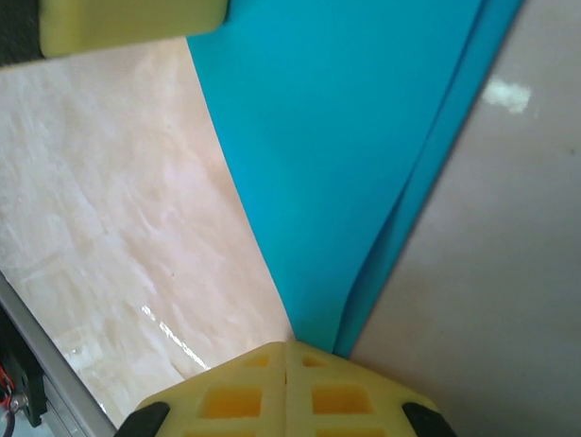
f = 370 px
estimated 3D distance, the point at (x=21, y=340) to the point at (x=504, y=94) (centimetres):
34
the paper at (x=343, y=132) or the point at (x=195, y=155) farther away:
point at (x=195, y=155)
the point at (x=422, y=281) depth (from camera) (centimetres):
7
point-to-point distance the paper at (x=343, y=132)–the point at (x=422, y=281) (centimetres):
3
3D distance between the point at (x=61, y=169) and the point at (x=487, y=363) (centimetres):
17
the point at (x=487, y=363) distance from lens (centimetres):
6
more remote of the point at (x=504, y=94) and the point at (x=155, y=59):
point at (x=155, y=59)
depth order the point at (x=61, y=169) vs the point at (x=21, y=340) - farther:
point at (x=21, y=340)
